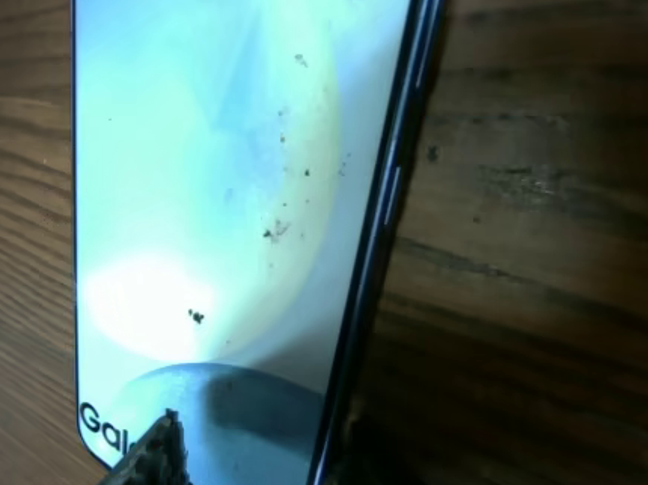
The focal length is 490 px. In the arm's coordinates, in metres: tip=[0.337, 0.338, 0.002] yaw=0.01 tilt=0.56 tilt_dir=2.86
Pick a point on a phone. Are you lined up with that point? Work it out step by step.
Phone: at (247, 94)
Spot straight below the gripper: (277, 441)
Error right in the picture ≈ -0.006 m
Error up in the picture ≈ 0.065 m
Picture right, in the arm's axes = (cos(yaw), sin(yaw)) = (cos(0.01), sin(0.01)) = (1.000, 0.010)
Picture up, in the arm's axes = (-sin(yaw), cos(yaw)) = (-0.010, 1.000)
Move = error right * picture right + error up * picture up = -0.006 * (1.000, 0.010) + 0.065 * (-0.010, 1.000) = (-0.007, 0.065) m
Goal = tip + move = (0.337, 0.338) + (-0.007, 0.065) = (0.330, 0.403) m
Length of the move = sqrt((-0.007)^2 + 0.065^2) = 0.065 m
Lined up (within 0.02 m)? 0.065 >= 0.02, so no
